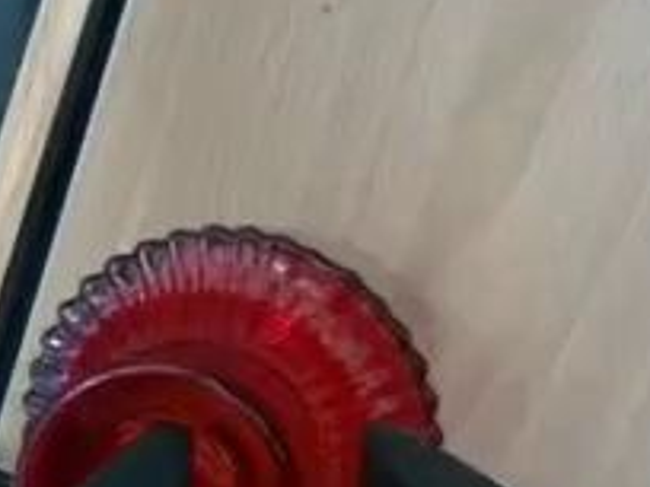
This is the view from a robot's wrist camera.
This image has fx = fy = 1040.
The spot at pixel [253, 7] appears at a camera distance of 22.7 cm.
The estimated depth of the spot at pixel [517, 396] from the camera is 21.9 cm.
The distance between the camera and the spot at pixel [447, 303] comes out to 22.1 cm.
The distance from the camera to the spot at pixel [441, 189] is 22.2 cm.
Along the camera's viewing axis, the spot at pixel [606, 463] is 21.7 cm out.
